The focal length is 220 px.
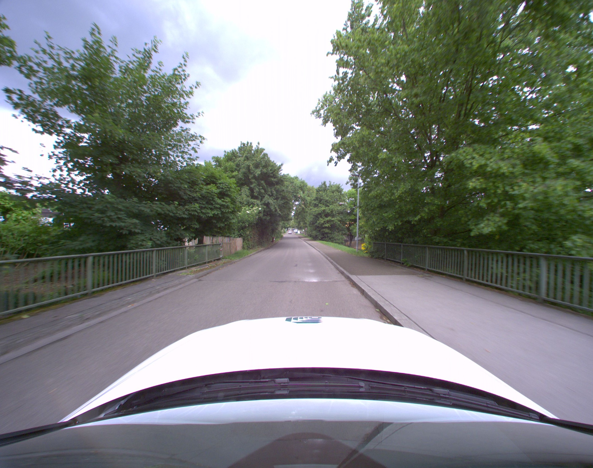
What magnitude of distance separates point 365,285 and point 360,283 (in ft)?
1.21

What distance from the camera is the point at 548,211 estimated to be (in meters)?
4.85

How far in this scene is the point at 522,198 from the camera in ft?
15.4

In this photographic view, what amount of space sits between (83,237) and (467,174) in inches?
504

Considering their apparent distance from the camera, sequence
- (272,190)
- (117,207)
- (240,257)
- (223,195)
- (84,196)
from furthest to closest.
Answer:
(272,190) > (240,257) > (223,195) > (84,196) > (117,207)

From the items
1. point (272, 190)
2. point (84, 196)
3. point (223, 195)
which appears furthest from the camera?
point (272, 190)

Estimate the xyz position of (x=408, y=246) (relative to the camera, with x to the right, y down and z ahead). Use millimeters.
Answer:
(4835, 620, 9973)

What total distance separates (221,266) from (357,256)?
28.8ft

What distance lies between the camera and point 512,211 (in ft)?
16.8

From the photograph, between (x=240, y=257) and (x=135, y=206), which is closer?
(x=135, y=206)

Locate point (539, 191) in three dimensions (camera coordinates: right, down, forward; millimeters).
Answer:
(4759, -808, 4419)

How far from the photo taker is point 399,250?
10804 mm

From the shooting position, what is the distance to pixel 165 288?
6.25m

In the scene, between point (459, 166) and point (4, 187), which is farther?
point (459, 166)

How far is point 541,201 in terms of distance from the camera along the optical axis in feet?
14.7

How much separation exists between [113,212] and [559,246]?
12.5 metres

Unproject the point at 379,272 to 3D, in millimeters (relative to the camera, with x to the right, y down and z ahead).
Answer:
(2961, 1465, 8293)

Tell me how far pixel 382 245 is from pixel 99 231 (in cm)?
1354

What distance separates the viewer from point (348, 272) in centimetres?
834

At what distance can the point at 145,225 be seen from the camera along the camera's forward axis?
8.98 m

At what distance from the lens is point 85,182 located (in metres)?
9.21

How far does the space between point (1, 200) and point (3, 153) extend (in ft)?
2.89

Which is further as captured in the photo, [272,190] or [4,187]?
[272,190]
